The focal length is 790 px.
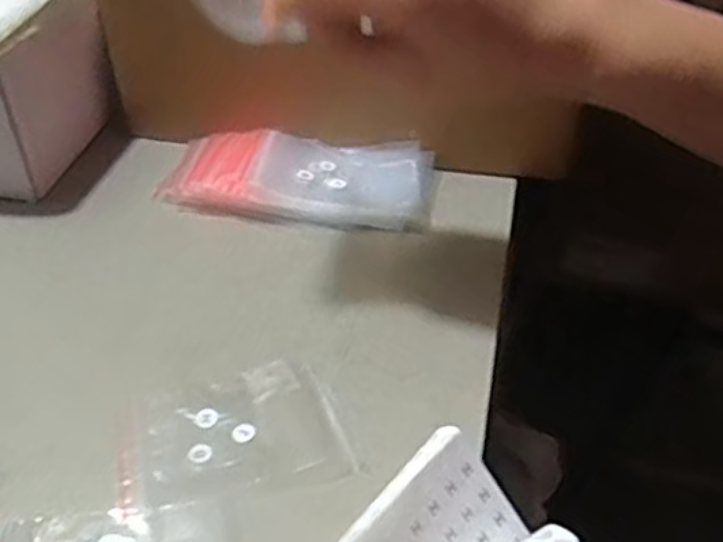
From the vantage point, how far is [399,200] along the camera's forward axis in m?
0.469

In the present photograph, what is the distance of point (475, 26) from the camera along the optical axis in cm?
33.0

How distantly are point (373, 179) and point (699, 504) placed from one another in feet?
2.798

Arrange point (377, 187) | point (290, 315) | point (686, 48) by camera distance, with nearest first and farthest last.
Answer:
1. point (686, 48)
2. point (290, 315)
3. point (377, 187)

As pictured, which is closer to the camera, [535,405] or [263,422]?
[263,422]

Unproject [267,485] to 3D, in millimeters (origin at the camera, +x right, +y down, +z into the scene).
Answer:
(-39, 89, 330)

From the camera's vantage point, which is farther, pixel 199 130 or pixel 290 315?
pixel 199 130

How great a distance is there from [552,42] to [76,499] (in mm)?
279

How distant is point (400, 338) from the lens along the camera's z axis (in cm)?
39.8

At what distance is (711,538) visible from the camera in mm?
1083

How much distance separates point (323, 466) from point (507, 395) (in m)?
0.886

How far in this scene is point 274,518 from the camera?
31.8cm

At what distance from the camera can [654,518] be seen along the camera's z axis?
1.113 metres

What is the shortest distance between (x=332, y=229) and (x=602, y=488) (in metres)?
0.831

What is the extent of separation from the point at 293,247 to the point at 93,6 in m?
0.219

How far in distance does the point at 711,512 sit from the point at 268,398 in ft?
3.064

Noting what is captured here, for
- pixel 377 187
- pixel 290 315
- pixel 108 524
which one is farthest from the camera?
pixel 377 187

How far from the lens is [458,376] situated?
1.246 ft

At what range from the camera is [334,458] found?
340mm

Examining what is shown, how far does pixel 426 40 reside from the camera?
0.336 metres

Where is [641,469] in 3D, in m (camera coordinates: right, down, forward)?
(0.398, 0.281, 1.146)

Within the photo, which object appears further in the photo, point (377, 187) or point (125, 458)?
point (377, 187)

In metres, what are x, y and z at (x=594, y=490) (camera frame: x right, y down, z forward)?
(0.329, 0.311, 1.140)
